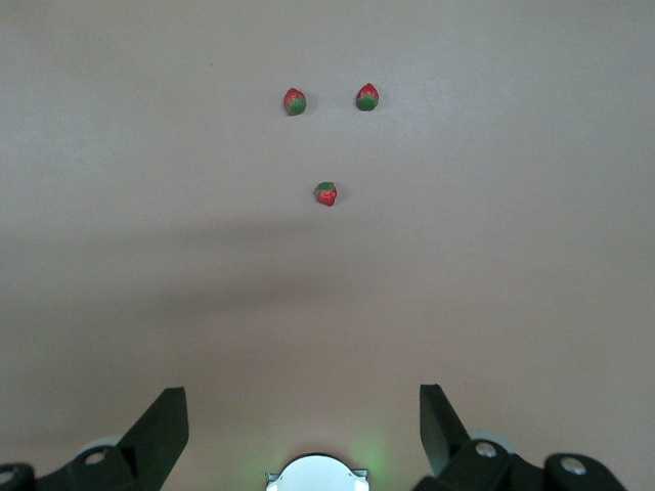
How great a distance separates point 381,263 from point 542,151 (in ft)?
0.967

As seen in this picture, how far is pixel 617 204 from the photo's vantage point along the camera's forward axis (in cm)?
60.4

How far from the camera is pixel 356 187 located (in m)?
0.609

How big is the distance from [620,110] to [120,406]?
0.948 m

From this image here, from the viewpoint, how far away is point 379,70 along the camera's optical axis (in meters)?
0.567

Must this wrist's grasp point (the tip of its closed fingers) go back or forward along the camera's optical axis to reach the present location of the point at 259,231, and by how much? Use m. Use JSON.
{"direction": "forward", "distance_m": 0.465}

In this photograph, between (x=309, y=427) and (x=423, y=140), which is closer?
(x=423, y=140)

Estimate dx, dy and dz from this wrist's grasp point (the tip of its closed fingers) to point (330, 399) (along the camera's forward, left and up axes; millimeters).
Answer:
(535, -11, -210)

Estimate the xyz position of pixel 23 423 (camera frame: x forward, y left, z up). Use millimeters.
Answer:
(717, 560, -323)

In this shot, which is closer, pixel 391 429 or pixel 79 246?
pixel 79 246

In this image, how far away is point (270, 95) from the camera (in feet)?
1.901

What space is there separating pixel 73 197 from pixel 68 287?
0.502ft

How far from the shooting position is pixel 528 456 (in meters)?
0.717

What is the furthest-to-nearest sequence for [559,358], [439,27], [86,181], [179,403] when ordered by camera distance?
[559,358] → [86,181] → [439,27] → [179,403]

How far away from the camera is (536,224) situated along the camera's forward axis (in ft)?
2.020

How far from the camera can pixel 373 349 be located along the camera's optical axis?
0.673 meters

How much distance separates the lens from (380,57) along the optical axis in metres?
0.563

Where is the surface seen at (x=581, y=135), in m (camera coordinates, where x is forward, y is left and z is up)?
(0.582, -0.373, 0.166)

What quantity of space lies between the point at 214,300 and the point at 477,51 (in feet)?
1.811

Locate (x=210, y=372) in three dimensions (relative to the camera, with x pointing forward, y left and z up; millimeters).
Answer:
(689, 209, -220)

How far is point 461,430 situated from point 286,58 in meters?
0.565

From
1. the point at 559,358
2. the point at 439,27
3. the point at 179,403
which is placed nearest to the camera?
the point at 179,403

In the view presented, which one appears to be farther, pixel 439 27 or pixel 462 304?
pixel 462 304

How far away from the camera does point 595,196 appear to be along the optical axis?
60.3cm

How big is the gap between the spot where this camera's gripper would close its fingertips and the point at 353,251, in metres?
0.475

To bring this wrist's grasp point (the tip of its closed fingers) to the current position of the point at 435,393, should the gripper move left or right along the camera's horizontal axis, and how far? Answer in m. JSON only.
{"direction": "right", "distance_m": 0.047}

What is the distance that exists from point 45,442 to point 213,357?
14.53 inches
